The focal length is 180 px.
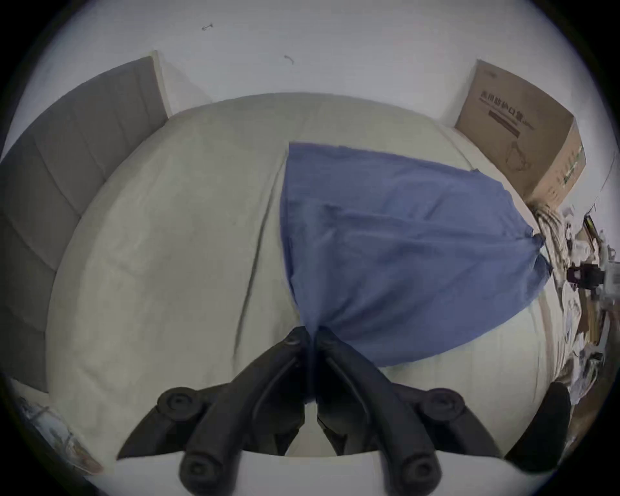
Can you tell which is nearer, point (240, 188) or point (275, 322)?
point (275, 322)

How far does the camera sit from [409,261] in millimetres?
183

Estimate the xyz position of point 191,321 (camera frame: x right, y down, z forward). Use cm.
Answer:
(-11.6, 7.1, 14.7)

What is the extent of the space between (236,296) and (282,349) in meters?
0.102

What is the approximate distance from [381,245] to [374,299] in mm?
61

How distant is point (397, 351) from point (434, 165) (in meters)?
0.386

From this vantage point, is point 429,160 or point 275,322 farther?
point 429,160

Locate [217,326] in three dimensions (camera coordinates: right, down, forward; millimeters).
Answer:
(-87, 72, 148)

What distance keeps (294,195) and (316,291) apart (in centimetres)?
13.0

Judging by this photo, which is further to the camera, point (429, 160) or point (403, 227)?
point (429, 160)

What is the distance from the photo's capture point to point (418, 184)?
0.264 meters

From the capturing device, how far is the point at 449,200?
255mm

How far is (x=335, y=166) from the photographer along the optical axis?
27.2 cm

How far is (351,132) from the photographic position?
36.5cm

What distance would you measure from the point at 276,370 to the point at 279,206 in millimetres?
192

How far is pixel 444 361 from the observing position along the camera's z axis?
0.136 meters

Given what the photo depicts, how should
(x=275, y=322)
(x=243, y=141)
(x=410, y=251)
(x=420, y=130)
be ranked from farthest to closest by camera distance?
1. (x=420, y=130)
2. (x=243, y=141)
3. (x=410, y=251)
4. (x=275, y=322)

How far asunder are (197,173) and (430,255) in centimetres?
37.6

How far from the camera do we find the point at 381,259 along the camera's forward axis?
0.181 meters

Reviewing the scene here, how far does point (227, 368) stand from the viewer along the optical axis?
0.423ft

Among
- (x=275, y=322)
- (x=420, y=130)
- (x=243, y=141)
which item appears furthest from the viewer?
(x=420, y=130)

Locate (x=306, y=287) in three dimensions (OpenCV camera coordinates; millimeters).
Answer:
(-3, 35, 164)

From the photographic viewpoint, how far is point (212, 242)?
194mm
